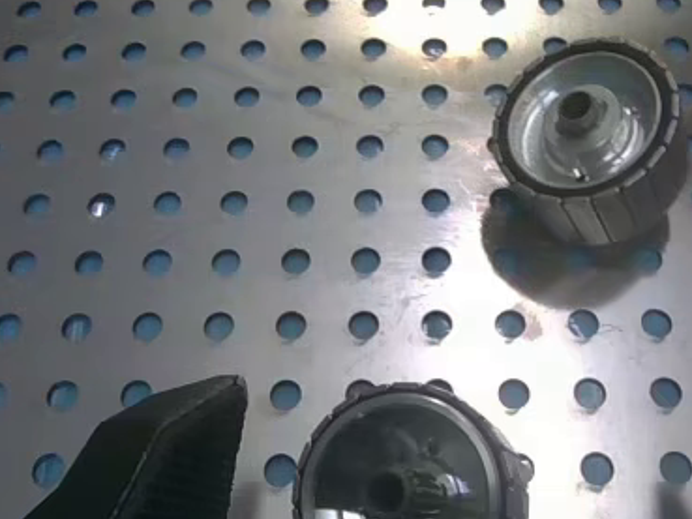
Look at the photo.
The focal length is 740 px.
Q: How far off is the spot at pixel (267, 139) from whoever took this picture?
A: ~0.176 metres
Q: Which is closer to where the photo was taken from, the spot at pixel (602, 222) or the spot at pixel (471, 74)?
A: the spot at pixel (602, 222)
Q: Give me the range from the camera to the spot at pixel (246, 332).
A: ~0.152 metres
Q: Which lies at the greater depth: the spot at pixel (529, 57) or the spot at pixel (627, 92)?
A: the spot at pixel (529, 57)
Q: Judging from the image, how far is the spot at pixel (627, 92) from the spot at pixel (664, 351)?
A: ~0.051 metres
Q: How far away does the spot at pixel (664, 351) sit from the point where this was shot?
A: ~0.138 metres
